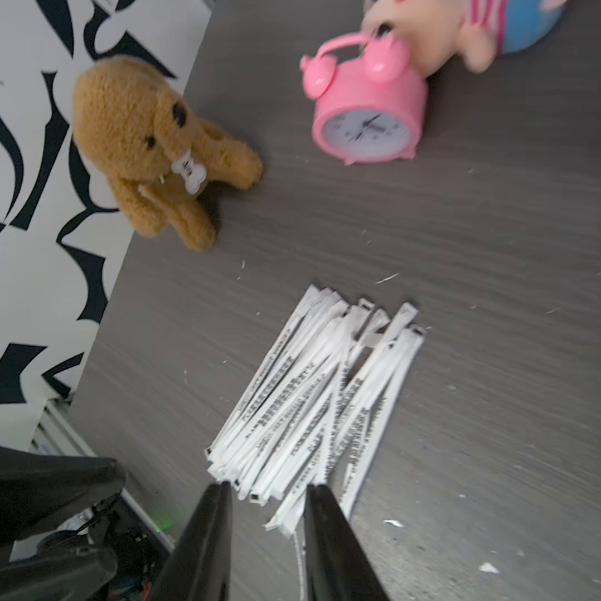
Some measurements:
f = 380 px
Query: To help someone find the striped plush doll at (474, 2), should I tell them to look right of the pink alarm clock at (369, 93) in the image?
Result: Yes.
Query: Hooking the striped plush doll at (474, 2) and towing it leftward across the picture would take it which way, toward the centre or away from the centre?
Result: Toward the centre.
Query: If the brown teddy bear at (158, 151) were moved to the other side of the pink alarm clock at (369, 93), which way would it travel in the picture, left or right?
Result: Right.
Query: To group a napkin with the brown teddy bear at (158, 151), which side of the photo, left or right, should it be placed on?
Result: Left.
